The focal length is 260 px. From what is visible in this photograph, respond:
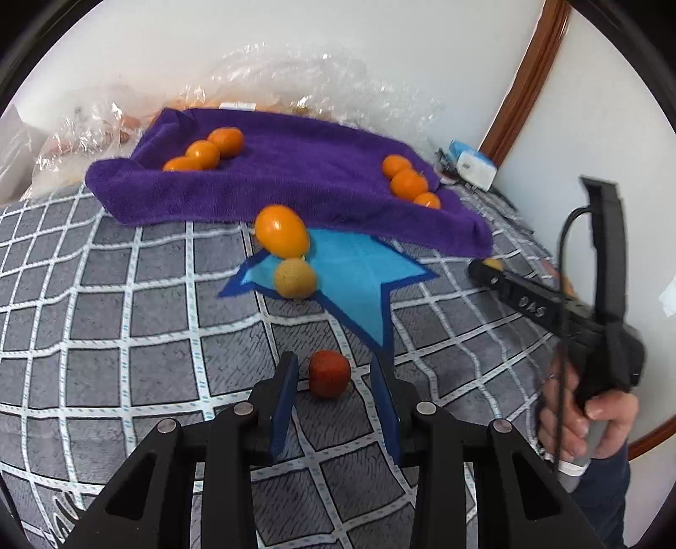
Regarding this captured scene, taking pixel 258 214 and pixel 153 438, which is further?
pixel 258 214

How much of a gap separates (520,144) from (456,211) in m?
0.528

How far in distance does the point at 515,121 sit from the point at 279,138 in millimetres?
623

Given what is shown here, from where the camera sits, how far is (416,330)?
168mm

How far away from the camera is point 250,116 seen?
0.894 ft

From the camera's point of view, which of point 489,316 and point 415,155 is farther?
point 415,155

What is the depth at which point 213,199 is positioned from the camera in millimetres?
161

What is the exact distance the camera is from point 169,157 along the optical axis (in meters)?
0.194

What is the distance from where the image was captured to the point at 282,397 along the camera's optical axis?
8.6cm

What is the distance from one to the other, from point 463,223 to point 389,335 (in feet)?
0.477

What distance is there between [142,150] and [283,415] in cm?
23.7

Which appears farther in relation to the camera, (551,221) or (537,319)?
(551,221)

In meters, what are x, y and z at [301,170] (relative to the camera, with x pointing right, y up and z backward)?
(-0.035, 0.130, -0.251)

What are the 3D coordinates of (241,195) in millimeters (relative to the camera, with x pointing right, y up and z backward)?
(-65, 69, -165)

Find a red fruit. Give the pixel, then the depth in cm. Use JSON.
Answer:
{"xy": [328, 374], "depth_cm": 11.3}

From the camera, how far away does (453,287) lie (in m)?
0.212

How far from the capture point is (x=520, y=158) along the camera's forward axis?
19.05 inches

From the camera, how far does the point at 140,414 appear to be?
0.282 feet
